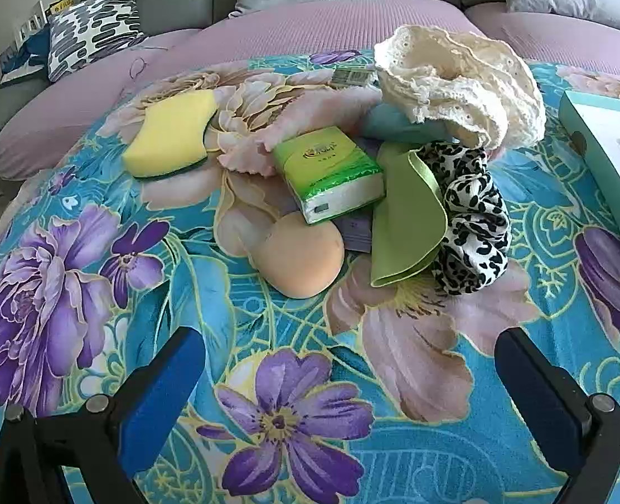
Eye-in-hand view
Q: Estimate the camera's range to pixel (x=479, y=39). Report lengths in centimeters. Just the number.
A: 15.0
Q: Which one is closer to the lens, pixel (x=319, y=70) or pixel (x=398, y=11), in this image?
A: pixel (x=319, y=70)
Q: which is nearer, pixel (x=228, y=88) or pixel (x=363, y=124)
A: pixel (x=363, y=124)
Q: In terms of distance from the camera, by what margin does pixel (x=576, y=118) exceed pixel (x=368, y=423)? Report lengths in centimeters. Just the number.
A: 7.1
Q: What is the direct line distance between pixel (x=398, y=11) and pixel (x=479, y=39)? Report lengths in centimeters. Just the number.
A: 53.0
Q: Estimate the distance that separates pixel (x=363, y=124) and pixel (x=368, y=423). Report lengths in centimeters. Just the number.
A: 18.6
